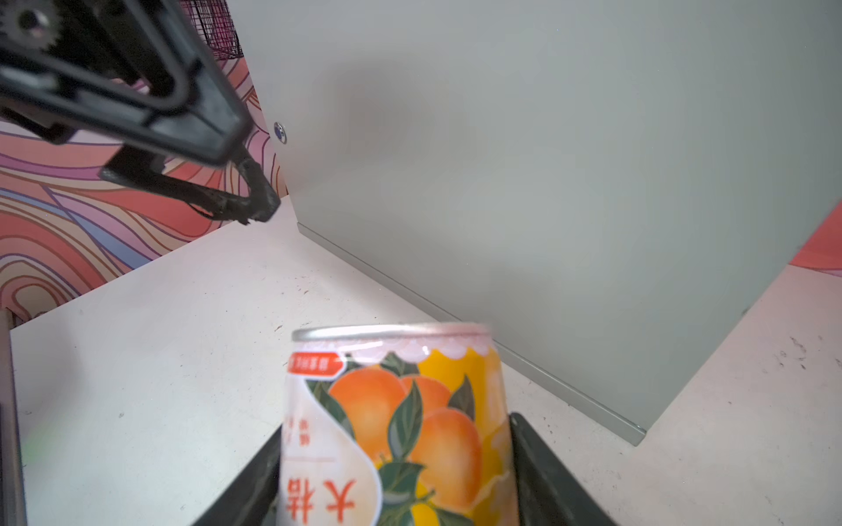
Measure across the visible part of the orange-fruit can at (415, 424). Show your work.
Real size ~ 5.5 cm
Opposite edges: (284, 424), (508, 424)
Apparent size = 508 - 284 = 224 px
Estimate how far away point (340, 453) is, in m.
0.063
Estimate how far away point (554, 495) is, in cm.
6.3
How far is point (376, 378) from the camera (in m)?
0.066
